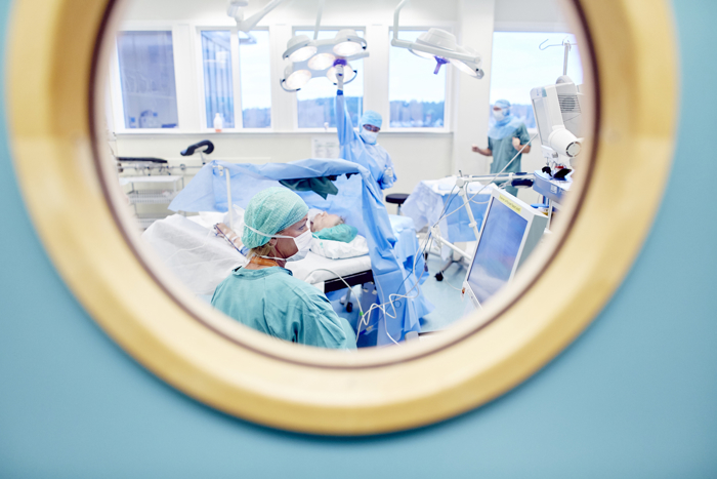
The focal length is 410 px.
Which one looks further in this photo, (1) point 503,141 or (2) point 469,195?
(1) point 503,141

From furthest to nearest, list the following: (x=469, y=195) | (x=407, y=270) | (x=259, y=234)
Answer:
1. (x=469, y=195)
2. (x=407, y=270)
3. (x=259, y=234)

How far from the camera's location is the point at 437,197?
318cm

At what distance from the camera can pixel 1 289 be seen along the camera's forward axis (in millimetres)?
594

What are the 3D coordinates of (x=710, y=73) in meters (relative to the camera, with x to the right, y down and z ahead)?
(0.47, -0.22, 0.54)

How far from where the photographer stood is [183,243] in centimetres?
210

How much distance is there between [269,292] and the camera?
48.8 inches

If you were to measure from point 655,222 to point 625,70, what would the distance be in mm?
213

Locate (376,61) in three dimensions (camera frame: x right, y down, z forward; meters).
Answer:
(0.20, -1.95, 4.47)

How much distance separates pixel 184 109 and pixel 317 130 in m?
1.49

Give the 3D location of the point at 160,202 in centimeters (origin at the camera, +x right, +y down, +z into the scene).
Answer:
(-217, -40, 448)

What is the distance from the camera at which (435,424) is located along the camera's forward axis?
0.61 meters

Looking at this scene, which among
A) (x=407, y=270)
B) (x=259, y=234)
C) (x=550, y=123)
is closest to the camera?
(x=259, y=234)

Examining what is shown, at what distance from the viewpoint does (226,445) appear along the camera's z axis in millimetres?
617

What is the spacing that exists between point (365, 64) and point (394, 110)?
2.02 ft

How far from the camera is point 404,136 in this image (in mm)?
4688

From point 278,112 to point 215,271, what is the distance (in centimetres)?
299

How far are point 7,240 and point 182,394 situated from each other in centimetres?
33

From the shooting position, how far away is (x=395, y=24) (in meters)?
2.00

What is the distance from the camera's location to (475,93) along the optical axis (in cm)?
445

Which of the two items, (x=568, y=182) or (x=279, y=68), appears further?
(x=279, y=68)

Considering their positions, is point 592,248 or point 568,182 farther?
point 568,182

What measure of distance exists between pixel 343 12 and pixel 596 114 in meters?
4.44
